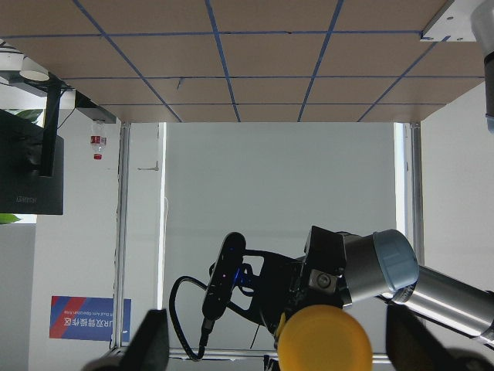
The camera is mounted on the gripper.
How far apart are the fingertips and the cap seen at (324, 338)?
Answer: 4.0 cm
